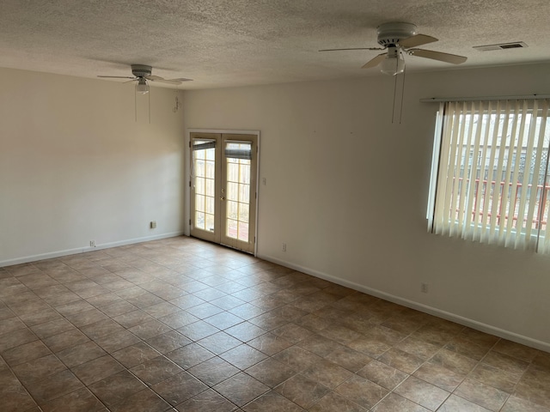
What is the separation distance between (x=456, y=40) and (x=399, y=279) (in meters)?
2.82

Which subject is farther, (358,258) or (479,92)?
(358,258)

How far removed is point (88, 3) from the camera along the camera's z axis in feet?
8.21

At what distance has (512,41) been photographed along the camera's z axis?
302 cm

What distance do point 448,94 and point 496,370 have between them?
9.02ft

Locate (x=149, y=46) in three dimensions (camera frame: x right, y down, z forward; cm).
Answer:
(-114, -144, 364)

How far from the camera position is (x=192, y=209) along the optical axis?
7668 millimetres

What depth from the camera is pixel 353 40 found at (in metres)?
3.16

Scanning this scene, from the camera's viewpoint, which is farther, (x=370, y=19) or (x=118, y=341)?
(x=118, y=341)

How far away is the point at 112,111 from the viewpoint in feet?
21.1

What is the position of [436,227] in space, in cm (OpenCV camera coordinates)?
(179, 24, 447)

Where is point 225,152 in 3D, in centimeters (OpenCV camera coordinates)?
(-84, -92, 685)

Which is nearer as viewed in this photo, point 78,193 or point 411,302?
point 411,302

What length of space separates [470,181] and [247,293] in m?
2.85

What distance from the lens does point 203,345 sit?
12.3 feet

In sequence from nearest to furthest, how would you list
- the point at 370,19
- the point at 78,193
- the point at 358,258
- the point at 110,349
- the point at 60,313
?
the point at 370,19 → the point at 110,349 → the point at 60,313 → the point at 358,258 → the point at 78,193

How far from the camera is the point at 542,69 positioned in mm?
3707

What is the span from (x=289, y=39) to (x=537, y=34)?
1.77m

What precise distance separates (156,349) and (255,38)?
2.83 metres

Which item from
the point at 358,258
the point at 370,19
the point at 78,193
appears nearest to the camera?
the point at 370,19

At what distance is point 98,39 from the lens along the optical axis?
3438mm

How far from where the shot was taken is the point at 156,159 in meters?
7.18

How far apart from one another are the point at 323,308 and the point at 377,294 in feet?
2.79
